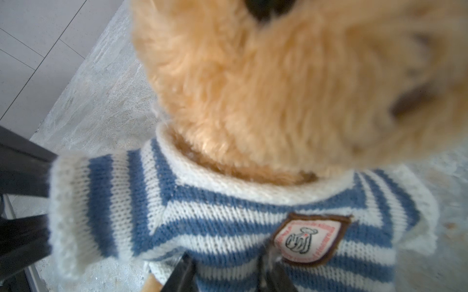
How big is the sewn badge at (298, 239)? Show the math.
Real size ≈ 3.4 cm
Edge pixels: (273, 238), (339, 241)
Apparent size = √((339 - 273)² + (241 - 238)²) = 66 px
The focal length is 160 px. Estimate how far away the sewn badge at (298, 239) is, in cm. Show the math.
Distance = focal length · real size / apparent size = 160 · 3.4 / 66 = 8.2 cm
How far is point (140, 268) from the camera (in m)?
0.18
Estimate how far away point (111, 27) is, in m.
0.43
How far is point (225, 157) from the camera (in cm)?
6.9
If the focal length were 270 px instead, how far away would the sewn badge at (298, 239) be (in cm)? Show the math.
Distance = focal length · real size / apparent size = 270 · 3.4 / 66 = 13.9 cm
